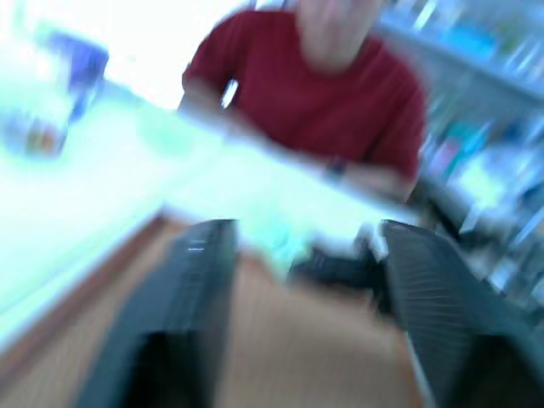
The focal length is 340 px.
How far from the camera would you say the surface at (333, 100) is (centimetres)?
Its depth is about 74.2 centimetres.
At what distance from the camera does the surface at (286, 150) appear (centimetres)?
80.6 centimetres from the camera.
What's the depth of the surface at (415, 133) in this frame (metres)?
0.777 metres from the camera.
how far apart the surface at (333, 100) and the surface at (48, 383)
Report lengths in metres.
Just about 0.700 metres.
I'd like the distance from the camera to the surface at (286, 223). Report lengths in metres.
Approximately 0.472 metres.
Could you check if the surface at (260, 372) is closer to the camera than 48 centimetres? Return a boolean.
True
